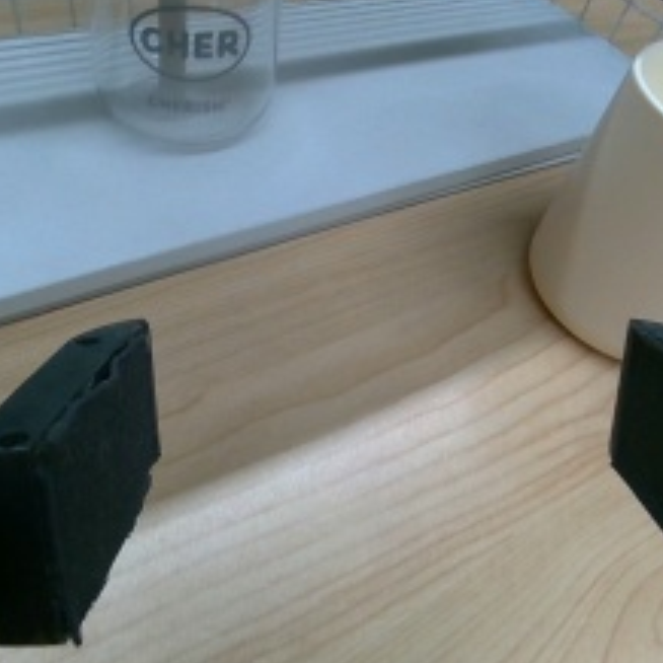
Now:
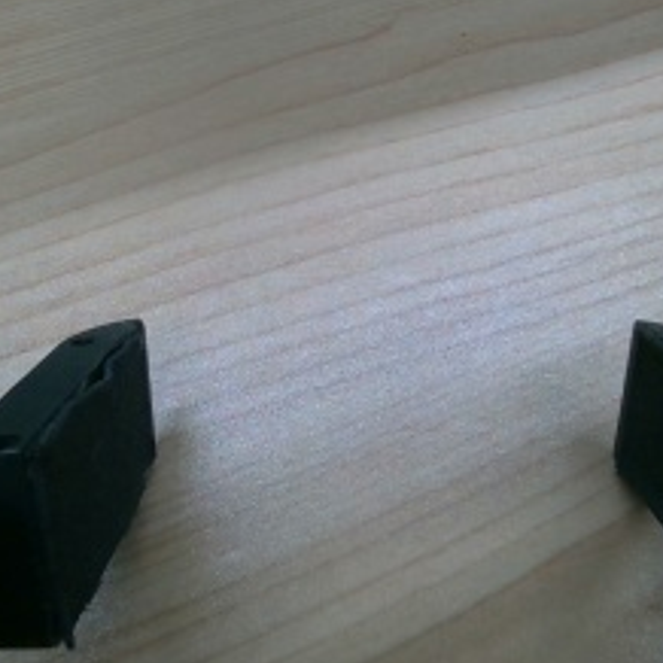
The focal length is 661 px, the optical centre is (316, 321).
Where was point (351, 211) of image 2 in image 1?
[175, 573]
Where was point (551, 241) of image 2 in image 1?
[315, 584]
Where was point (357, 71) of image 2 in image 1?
[178, 442]
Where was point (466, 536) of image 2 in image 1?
out of view
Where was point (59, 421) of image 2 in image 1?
on the gripper
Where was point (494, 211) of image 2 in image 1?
[276, 562]
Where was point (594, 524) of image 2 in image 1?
out of view
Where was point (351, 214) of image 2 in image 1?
[175, 576]
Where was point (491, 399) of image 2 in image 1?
out of view
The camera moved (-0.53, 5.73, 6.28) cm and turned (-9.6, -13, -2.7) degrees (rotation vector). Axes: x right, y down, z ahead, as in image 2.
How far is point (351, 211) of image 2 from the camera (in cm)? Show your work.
Match in image 1: (175, 573)
Lens distortion: small
Without the rotation = (175, 573) rotated by (9.6, 13, 2.7) degrees = (322, 445)
Disparity in y = 445 - 211 = 234 px
Pixels from centre = 445 - 321 = 124 px
Depth = (focal length × move down - pixels from centre × move ahead) / disparity = (661 × 5.73 - 124 × 6.28) / 234 = (3787.53 - 778.72) / 234 = 3008.81 / 234 = 12.9 cm
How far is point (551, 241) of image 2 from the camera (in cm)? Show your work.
Match in image 1: (315, 584)
Lens distortion: small
Without the rotation = (315, 584) rotated by (9.6, 13, 2.7) degrees = (454, 470)
Disparity in y = 470 - 241 = 229 px
Pixels from centre = 470 - 321 = 149 px
Depth = (focal length × move down - pixels from centre × move ahead) / disparity = (661 × 5.73 - 149 × 6.28) / 229 = (3787.53 - 935.72) / 229 = 2851.81 / 229 = 12.5 cm
